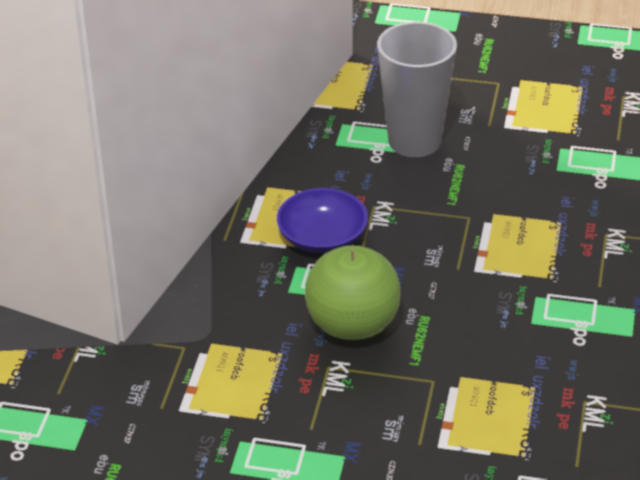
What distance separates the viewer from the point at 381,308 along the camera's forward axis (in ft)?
4.811

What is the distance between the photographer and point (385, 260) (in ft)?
4.882

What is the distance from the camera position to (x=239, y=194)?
1653 mm

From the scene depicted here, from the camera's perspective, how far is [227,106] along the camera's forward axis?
1.572m

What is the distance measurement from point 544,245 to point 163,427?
0.398 meters

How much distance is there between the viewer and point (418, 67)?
161.4 cm

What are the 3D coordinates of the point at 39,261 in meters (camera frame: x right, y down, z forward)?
(-0.237, 0.018, 1.484)

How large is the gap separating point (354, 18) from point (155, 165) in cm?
47.7

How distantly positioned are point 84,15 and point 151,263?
29.3 cm

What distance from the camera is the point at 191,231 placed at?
1575 mm

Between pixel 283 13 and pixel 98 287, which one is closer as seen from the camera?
pixel 98 287

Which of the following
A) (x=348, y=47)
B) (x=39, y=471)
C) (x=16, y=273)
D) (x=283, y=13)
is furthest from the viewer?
(x=348, y=47)

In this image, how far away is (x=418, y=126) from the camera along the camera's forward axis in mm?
1668

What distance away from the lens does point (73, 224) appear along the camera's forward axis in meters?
1.435

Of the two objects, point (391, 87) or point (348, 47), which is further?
point (348, 47)

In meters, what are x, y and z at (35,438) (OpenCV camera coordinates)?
(-0.231, 0.161, 1.427)

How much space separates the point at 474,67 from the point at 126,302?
50.7 centimetres
